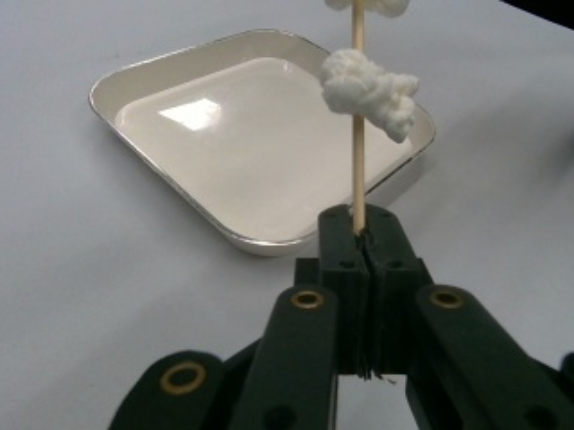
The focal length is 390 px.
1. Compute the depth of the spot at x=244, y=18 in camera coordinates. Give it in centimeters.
32.5cm
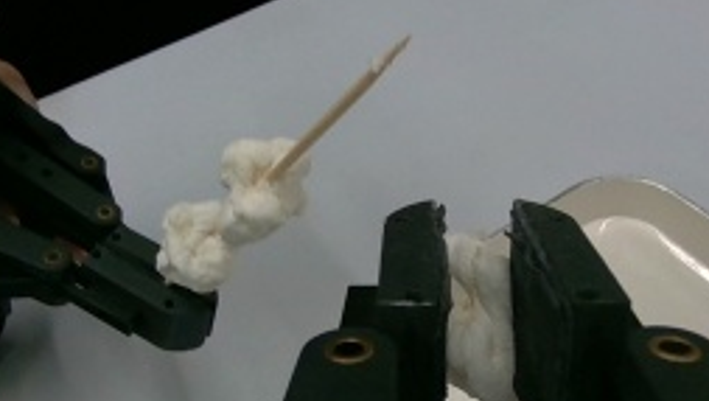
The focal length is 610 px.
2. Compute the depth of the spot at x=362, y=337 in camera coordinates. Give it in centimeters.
7.1cm
